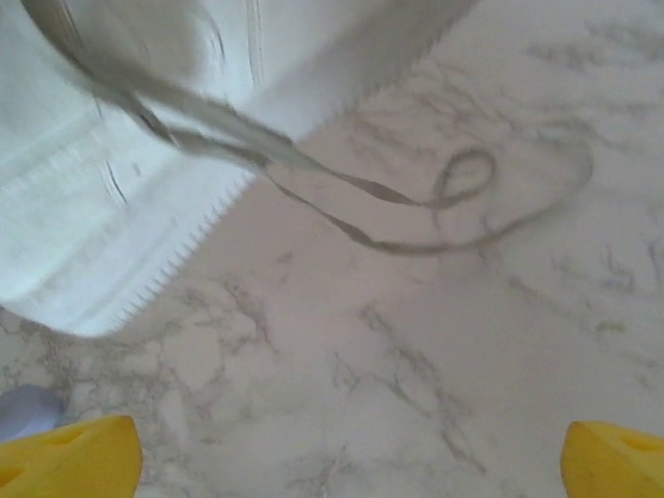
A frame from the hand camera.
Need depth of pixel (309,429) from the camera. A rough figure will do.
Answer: 28 cm
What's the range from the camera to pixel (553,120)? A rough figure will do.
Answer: 35 cm
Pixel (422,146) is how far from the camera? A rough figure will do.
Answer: 38 cm
